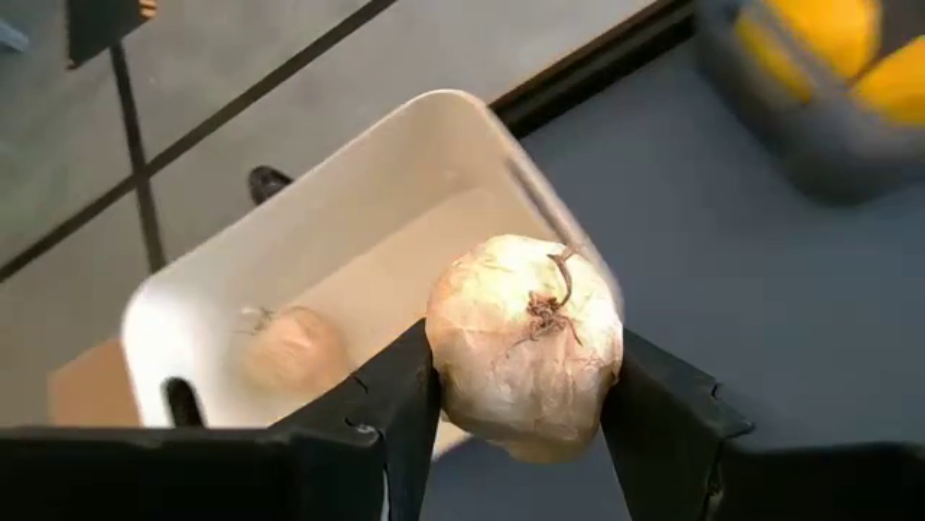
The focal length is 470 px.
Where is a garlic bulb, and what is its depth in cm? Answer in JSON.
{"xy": [297, 362], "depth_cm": 23.2}
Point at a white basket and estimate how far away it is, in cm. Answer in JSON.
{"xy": [431, 185], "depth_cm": 24.8}
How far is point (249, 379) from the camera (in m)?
0.24
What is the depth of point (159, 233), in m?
1.62
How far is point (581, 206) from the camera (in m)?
0.26
